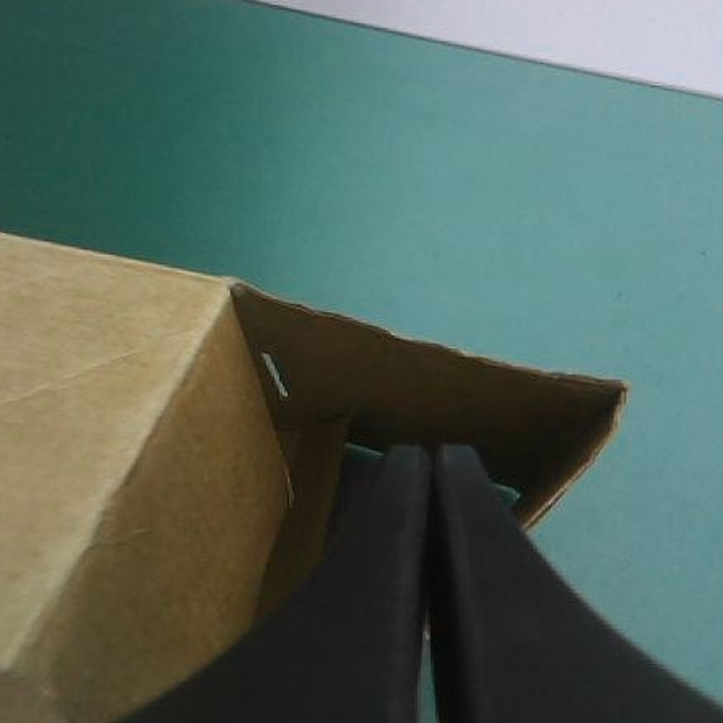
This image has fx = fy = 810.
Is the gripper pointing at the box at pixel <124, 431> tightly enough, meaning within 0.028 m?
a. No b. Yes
a
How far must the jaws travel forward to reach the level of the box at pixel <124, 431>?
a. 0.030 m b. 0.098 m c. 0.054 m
c
